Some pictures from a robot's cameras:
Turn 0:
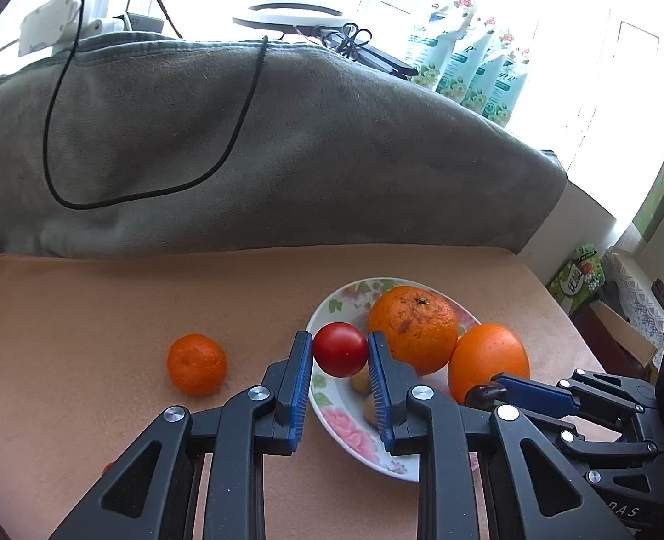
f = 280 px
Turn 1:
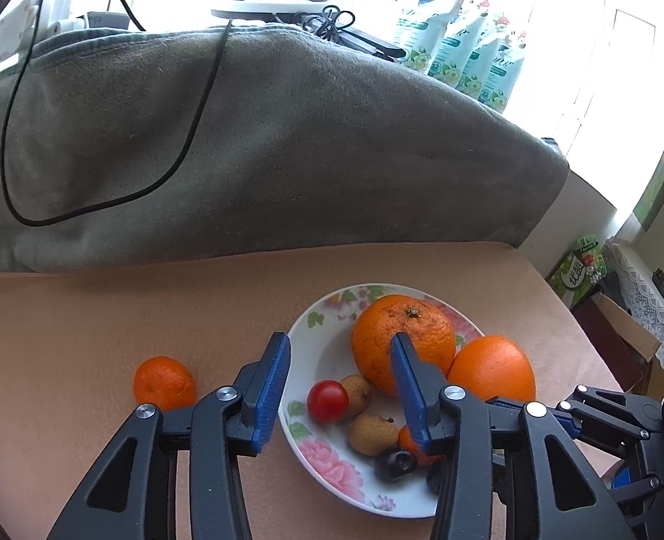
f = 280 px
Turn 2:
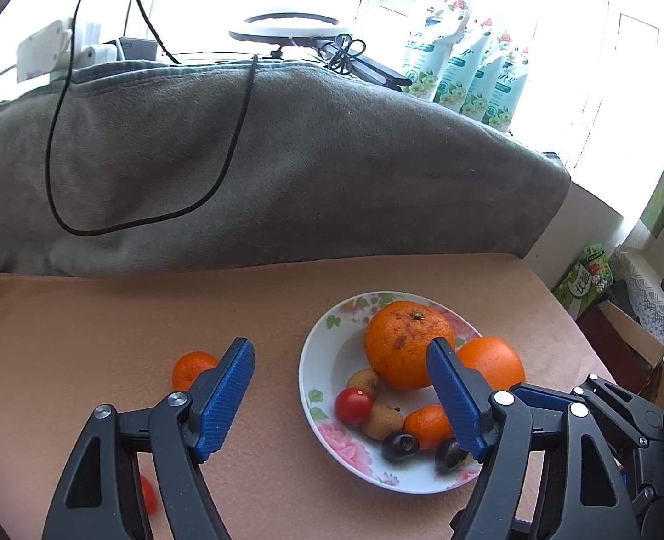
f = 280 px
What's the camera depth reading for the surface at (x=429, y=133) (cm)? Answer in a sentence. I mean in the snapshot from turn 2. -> Its depth is about 22.2 centimeters.
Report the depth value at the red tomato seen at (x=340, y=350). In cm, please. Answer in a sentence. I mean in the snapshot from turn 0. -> Its depth is about 11.1 centimeters.
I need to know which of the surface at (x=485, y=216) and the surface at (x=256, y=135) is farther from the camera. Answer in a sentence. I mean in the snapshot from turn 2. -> The surface at (x=485, y=216) is deeper.
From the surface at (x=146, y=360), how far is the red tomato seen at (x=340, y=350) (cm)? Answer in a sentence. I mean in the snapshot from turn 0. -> I'd say 15.2 centimeters.
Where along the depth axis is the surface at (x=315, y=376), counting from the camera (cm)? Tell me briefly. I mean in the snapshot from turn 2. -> About 18.8 centimeters.
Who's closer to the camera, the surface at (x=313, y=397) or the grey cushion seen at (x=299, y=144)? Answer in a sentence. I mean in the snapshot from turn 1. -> The nearer one is the surface at (x=313, y=397).
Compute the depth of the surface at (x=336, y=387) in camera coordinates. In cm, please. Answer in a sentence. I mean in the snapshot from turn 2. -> It's 19.5 centimeters away.
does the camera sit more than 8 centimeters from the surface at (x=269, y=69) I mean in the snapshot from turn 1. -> Yes
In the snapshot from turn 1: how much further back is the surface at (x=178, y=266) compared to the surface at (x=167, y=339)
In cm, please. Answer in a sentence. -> My estimate is 4.2 centimeters.
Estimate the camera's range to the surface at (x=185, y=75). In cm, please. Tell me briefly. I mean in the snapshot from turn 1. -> Maybe 12.4 centimeters.
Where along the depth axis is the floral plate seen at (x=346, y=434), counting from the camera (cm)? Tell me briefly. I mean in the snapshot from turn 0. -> Around 14.5 centimeters.
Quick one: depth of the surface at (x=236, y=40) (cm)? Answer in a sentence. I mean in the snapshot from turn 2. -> That's 33.9 centimeters.
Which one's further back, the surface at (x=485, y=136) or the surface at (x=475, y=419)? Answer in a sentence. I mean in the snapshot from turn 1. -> The surface at (x=485, y=136) is further.
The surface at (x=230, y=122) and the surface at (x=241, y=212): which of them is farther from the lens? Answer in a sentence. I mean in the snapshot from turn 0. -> The surface at (x=241, y=212) is the more distant one.
